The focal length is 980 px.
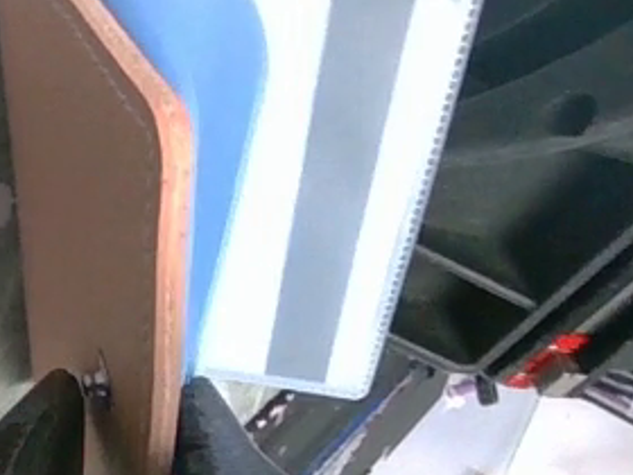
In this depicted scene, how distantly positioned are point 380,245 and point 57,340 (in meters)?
0.057

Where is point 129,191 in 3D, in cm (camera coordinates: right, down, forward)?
(-2.3, -0.6, 12.0)

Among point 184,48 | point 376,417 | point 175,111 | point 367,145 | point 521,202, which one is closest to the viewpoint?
point 175,111

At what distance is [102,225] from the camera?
0.425 feet

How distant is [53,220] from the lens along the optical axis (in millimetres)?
148

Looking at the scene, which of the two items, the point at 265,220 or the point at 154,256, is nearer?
the point at 154,256

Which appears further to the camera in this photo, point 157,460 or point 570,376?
point 570,376

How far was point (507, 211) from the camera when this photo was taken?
0.647ft

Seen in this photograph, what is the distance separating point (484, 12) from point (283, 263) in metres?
0.068

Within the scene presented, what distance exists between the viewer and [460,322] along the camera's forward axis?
21.3 centimetres

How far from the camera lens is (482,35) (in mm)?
198

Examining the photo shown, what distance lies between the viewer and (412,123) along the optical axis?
0.518ft

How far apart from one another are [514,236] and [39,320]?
0.094 meters

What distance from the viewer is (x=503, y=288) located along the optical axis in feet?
0.652

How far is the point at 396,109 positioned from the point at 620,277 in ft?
0.216

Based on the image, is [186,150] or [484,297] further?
[484,297]

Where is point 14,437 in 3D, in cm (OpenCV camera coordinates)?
(-3.5, 2.3, 10.8)

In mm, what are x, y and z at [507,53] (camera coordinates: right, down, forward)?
(36, -36, 198)

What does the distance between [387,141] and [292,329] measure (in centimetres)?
3.9

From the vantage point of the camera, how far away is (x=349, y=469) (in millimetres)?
437

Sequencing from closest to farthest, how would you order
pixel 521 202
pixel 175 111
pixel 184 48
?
pixel 175 111
pixel 184 48
pixel 521 202

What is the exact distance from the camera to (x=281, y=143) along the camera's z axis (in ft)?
0.522
